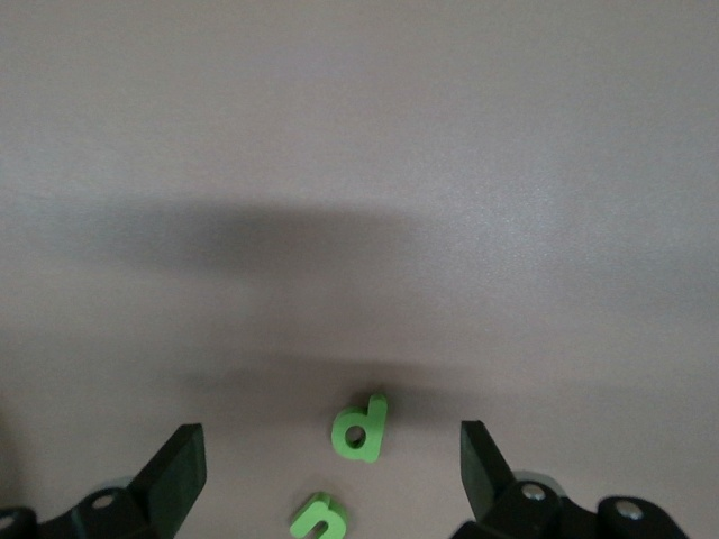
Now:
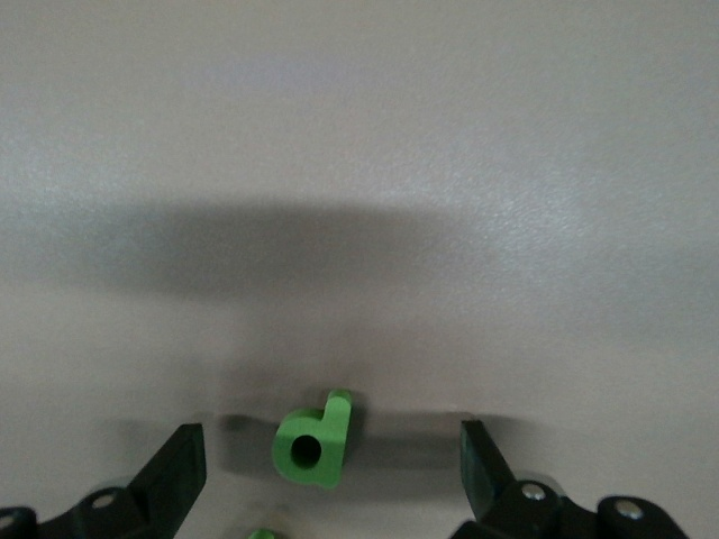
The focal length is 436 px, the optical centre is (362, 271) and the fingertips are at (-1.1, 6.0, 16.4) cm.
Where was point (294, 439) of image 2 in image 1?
[347, 428]
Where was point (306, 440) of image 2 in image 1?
[355, 429]
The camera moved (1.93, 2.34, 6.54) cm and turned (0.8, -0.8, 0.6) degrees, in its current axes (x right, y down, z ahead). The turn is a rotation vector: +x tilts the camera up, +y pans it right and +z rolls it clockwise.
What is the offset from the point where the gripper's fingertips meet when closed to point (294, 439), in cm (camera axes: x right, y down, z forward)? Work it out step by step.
In image 1: (347, 428)
Lens distortion: small
Without the rotation = (347, 428) rotated by (-0.8, 0.8, -0.6) degrees = (355, 435)
Parallax in x = 355 − 294 = 61 px
Pixels from centre = 355 − 362 = -7 px
Depth = (focal length × move right − pixels from centre × move ahead) / parallax = (436 × 1.93 − (-7) × 6.54) / 61 = (841.48 − (-45.78)) / 61 = 887.26 / 61 = 14.5 cm
Right of the camera = (x − centre x) × depth / focal length = (294 − 362) × 14.5 / 436 = -2.3 cm
Down from the camera = (y − centre y) × depth / focal length = (439 − 271) × 14.5 / 436 = 5.6 cm
From the fingertips = (right, down, depth) − fingertips = (-2.3, 5.6, 14.5) − (-1.1, 6.0, 16.4) = (-1.2, -0.4, -1.9) cm
Between the fingers? yes
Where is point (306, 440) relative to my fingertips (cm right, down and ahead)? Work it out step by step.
In image 1: (355, 429)
Lens distortion: small
Without the rotation = (355, 429) rotated by (-0.8, 0.8, -0.6) degrees = (363, 436)
Parallax in x = 363 − 306 = 57 px
Pixels from centre = 363 − 362 = 1 px
Depth = (focal length × move right − pixels from centre × move ahead) / parallax = (436 × 1.93 − 1 × 6.54) / 57 = (841.48 − 6.54) / 57 = 834.94 / 57 = 14.6 cm
Right of the camera = (x − centre x) × depth / focal length = (306 − 362) × 14.6 / 436 = -1.9 cm
Down from the camera = (y − centre y) × depth / focal length = (440 − 271) × 14.6 / 436 = 5.7 cm
From the fingertips = (right, down, depth) − fingertips = (-1.9, 5.7, 14.6) − (-1.1, 6.0, 16.4) = (-0.8, -0.3, -1.8) cm
Between the fingers? yes
